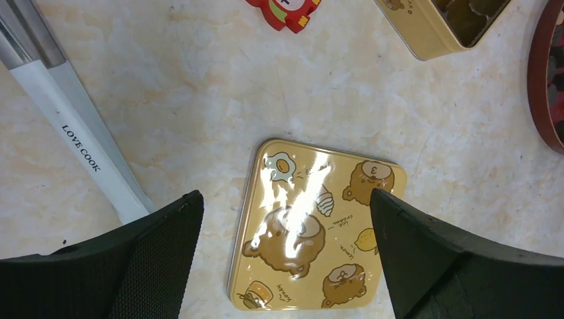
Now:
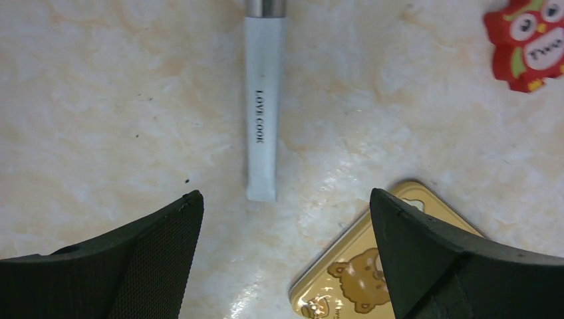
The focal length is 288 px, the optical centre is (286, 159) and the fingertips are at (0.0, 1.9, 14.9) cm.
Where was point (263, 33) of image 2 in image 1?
[31, 77]
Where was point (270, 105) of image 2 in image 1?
[83, 133]
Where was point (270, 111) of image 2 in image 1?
[86, 139]
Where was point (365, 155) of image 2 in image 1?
[214, 139]
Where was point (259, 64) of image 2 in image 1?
[48, 104]
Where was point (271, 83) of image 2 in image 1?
[70, 115]
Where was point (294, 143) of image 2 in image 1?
[145, 159]
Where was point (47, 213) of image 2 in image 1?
out of view
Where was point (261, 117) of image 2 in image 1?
[83, 147]
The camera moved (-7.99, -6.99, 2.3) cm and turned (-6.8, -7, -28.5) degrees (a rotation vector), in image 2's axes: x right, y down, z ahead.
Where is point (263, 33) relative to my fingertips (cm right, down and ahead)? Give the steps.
Match in image 1: (31, 77)
Lens distortion: small
Corrected for the turn = (31, 77) rotated by (6.8, 7, 28.5) degrees = (147, -55)
Shift in x = 147 - 263 = -116 px
Pixels from centre = 147 - 286 = -139 px
Depth = (focal length * move right - pixels from centre * move ahead) / shift = (288 * (-7.99) - (-139) * 2.3) / (-116) = (-2301.12 - (-319.7)) / (-116) = -1981.42 / (-116) = 17.1 cm
Right of the camera = (x - centre x) * depth / focal length = (263 - 286) * 17.1 / 288 = -1.4 cm
Down from the camera = (y - centre y) * depth / focal length = (33 - 159) * 17.1 / 288 = -7.5 cm
From the fingertips = (right, down, depth) - fingertips = (-1.4, -7.5, 17.1) - (0.0, 1.9, 14.9) = (-1.4, -9.4, 2.2) cm
Between the fingers? no
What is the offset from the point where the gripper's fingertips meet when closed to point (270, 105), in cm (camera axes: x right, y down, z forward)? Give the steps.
Match in image 1: (83, 133)
Lens distortion: small
Corrected for the turn = (83, 133) rotated by (6.8, 7, 28.5) degrees = (167, 19)
Shift in x = 167 - 270 = -103 px
Pixels from centre = 167 - 286 = -119 px
Depth = (focal length * move right - pixels from centre * move ahead) / shift = (288 * (-7.99) - (-119) * 2.3) / (-103) = (-2301.12 - (-273.7)) / (-103) = -2027.42 / (-103) = 19.7 cm
Right of the camera = (x - centre x) * depth / focal length = (270 - 286) * 19.7 / 288 = -1.1 cm
Down from the camera = (y - centre y) * depth / focal length = (105 - 159) * 19.7 / 288 = -3.7 cm
From the fingertips = (right, down, depth) - fingertips = (-1.1, -3.7, 19.7) - (0.0, 1.9, 14.9) = (-1.1, -5.6, 4.8) cm
Between the fingers? no
